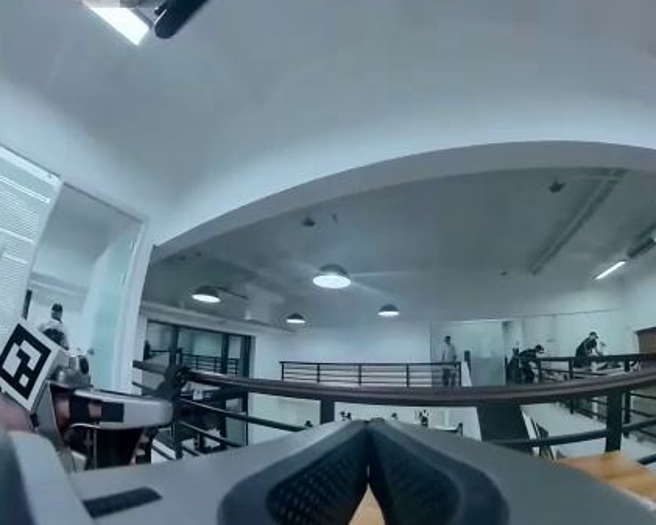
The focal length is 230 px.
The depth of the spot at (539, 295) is 4.6 meters.
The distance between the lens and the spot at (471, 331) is 5.6 meters.
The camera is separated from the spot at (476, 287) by 5.6 meters.
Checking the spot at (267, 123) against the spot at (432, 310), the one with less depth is the spot at (267, 123).
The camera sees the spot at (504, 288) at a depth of 5.2 meters.
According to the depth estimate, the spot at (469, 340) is 5.6 meters from the camera.
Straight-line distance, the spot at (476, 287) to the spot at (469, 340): 1.5 meters.
